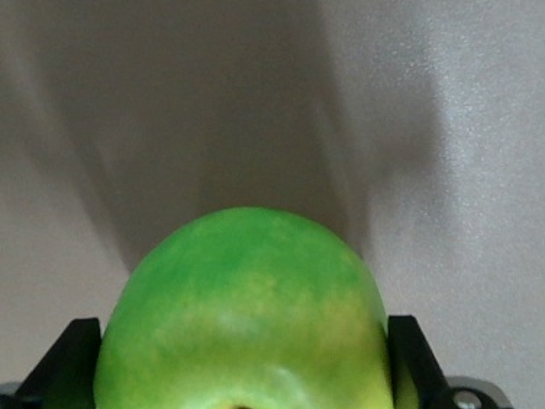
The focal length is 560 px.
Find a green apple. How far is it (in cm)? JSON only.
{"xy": [244, 354], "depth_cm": 12.0}
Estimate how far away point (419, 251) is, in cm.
17.7
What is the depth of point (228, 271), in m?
0.129
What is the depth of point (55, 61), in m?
0.169
